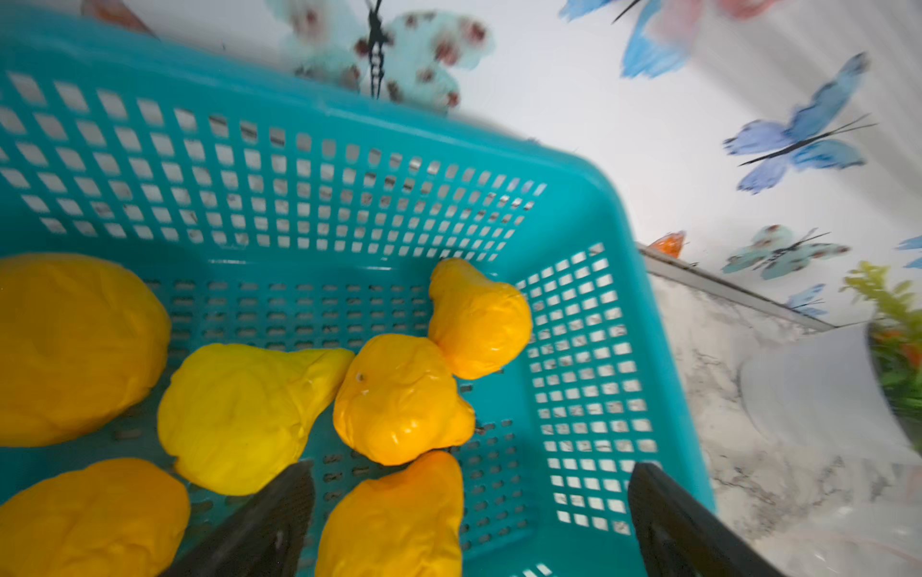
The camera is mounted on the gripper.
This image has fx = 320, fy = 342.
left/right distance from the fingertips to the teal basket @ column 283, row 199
left by 96 millimeters
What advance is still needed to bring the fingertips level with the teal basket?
111 millimeters
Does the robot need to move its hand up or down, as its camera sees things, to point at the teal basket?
up
